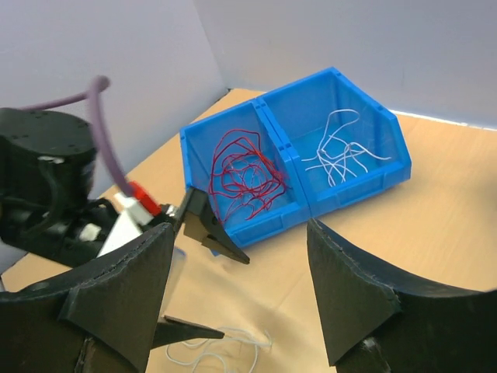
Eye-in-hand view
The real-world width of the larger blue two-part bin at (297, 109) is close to 14.8 centimetres.
